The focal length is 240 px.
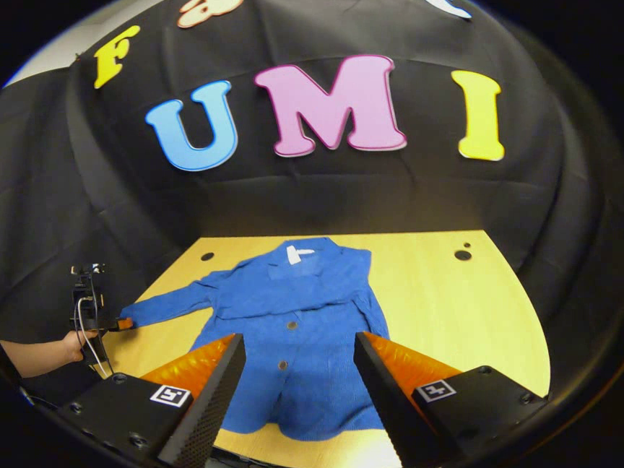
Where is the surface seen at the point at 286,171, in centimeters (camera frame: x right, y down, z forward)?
(-7.3, -21.0, 66.0)

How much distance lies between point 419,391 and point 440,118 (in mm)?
668

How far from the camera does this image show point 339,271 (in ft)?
1.957

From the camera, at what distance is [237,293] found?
0.576 meters

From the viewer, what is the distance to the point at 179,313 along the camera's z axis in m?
0.520

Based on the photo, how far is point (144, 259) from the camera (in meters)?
0.936

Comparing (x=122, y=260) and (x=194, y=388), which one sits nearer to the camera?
(x=194, y=388)

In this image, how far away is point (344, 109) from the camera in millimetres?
515

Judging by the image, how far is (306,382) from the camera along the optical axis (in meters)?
0.331

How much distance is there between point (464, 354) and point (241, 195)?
798 millimetres

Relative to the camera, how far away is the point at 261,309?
512 millimetres

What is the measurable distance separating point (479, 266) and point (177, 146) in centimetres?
103.6

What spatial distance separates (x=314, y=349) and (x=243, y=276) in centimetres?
34.1

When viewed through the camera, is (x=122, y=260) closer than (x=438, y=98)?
No

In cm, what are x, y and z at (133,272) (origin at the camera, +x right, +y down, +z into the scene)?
(-91.5, 22.4, 92.1)

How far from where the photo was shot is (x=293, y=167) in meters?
0.647

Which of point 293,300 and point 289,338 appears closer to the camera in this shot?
point 289,338

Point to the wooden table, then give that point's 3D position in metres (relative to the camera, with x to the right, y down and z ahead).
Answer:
(462, 313), at (0.347, 0.199, 0.414)
